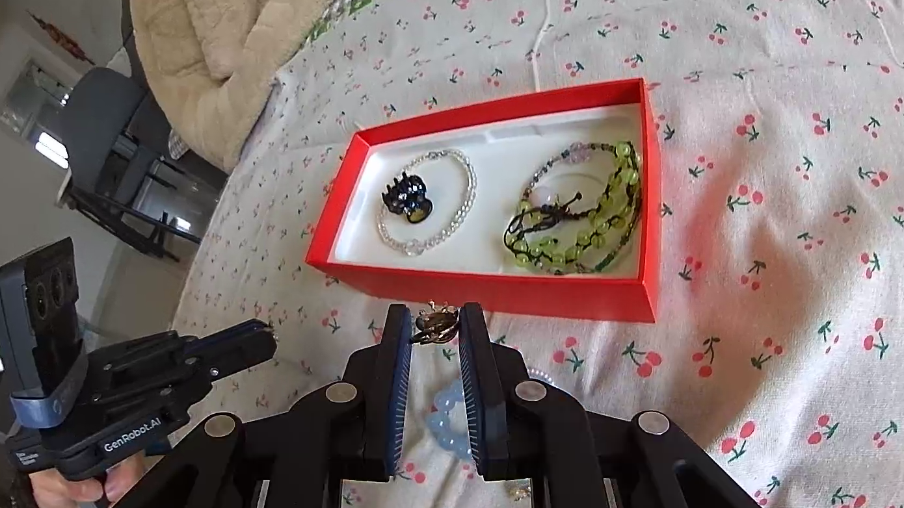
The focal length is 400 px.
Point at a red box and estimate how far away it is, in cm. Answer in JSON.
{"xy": [584, 297], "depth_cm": 14.1}
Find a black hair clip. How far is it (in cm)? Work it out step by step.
Position in the image: (407, 197)
Opposite edges: (394, 182), (425, 218)
Size in the image = sqrt((425 - 394)^2 + (218 - 182)^2) = 48 px
Real size: about 2.6 cm
Distance = focal length * real size / size in the image = 400 * 2.6 / 48 = 21.7 cm
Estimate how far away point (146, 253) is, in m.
2.015
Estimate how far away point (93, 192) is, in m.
1.087
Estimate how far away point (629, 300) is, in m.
0.132
